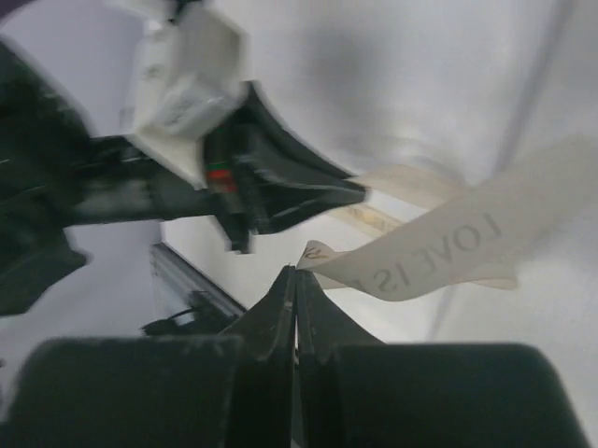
Query: Which of point (60, 190) and point (442, 191) is at the front, depth-wise? Tell me briefly.
Result: Going with point (60, 190).
Query: Let me know the depth of point (211, 315). No need to be exact. Tell me briefly.
Result: Roughly 64 centimeters from the viewpoint.
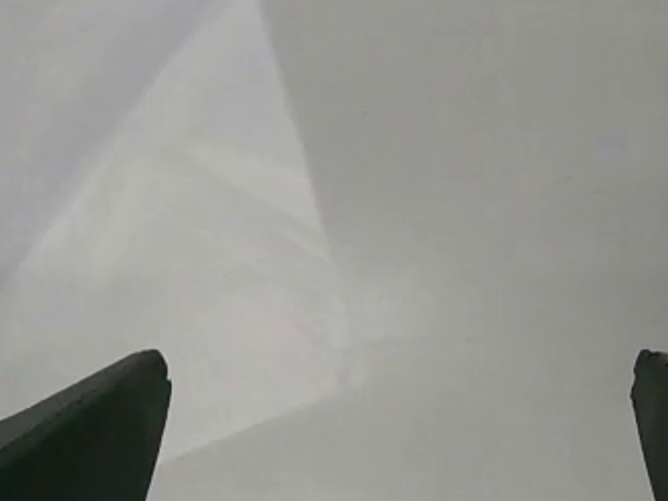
Query: Which of point (41, 374) and point (521, 499) is at the front, depth-wise? Tell me briefly.
Result: Going with point (41, 374).
Query: Let me know the depth of point (257, 461). No need to be exact. Tell me briefly.
Result: Roughly 41 centimeters from the viewpoint.
